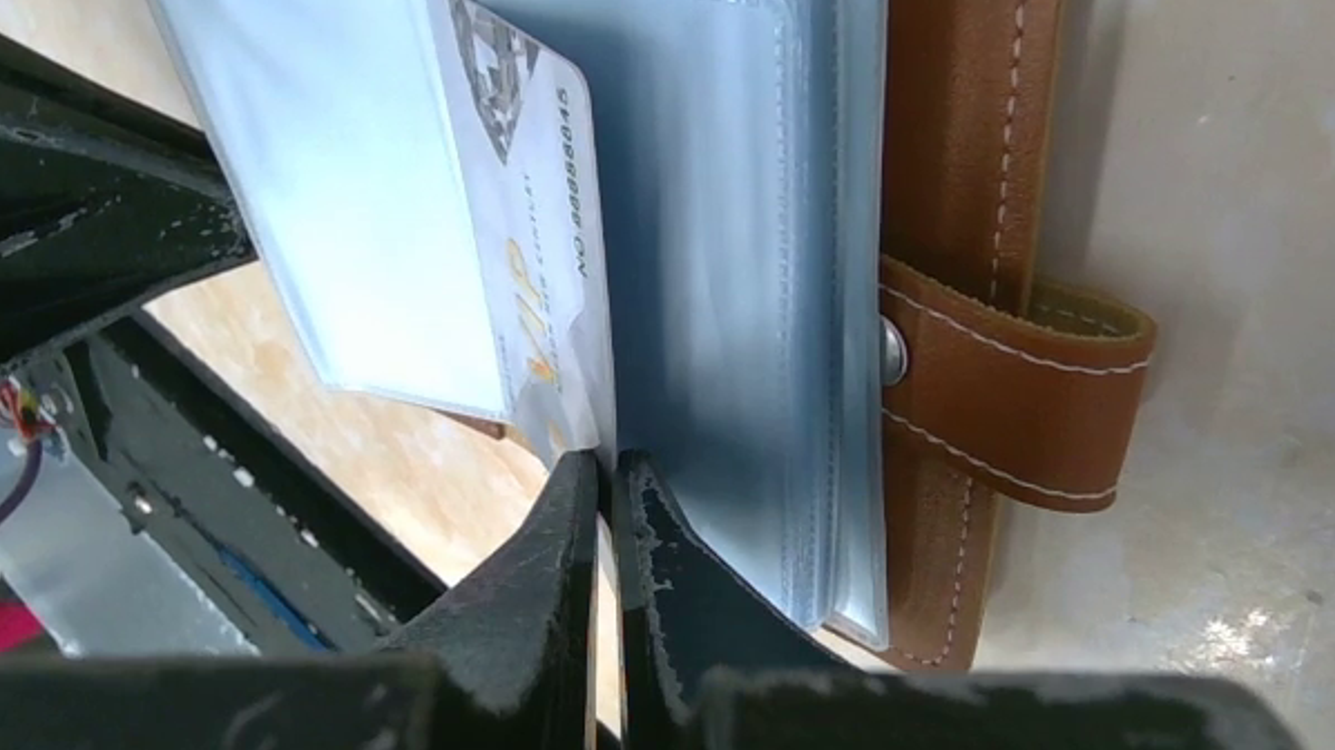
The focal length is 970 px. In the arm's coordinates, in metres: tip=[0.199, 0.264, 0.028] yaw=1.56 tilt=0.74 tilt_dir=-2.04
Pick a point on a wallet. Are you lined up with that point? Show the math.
Wallet: at (1023, 351)
Going straight down, the gripper lands at: (681, 417)
Gap right in the image ≈ 0.053 m
Gap up in the image ≈ 0.042 m
Image right, in the arm's axes = (cos(yaw), sin(yaw)) = (cos(1.56), sin(1.56)) = (0.011, 1.000)
Image up, in the arm's axes = (-sin(yaw), cos(yaw)) = (-1.000, 0.011)
Move = gap right · image right + gap up · image up = 0.053 · (0.011, 1.000) + 0.042 · (-1.000, 0.011) = (-0.041, 0.053) m
New position = tip + move = (0.199, 0.264) + (-0.041, 0.053) = (0.158, 0.317) m
Distance to move = √((-0.041)² + 0.053²) = 0.067 m
Lined up (within 0.02 m)? 0.067 ≥ 0.02, so no
